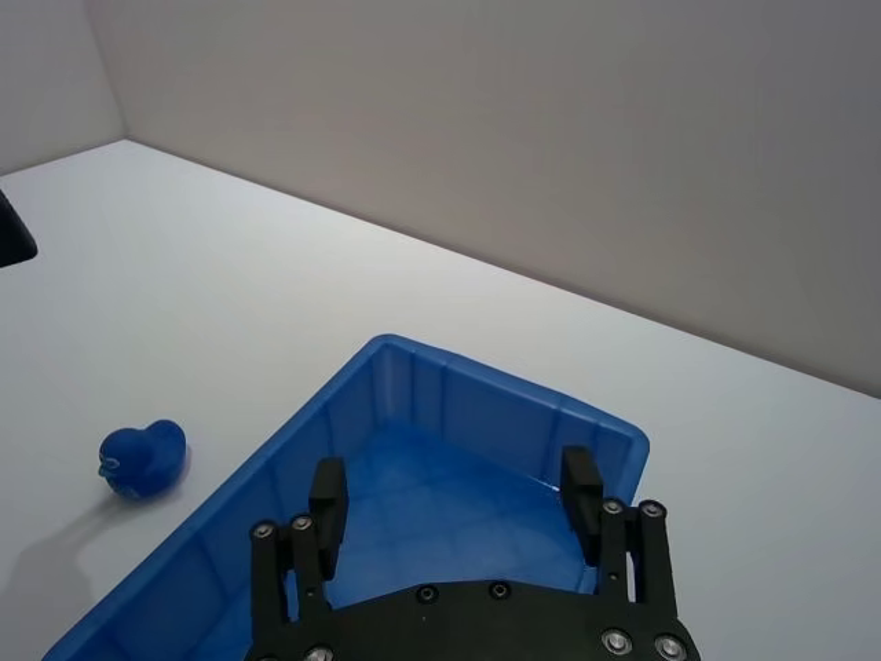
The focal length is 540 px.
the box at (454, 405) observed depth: 34.6 centimetres
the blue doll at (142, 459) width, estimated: 4.7 centimetres
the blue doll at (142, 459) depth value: 31.9 centimetres
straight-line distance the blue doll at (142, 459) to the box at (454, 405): 19.0 centimetres
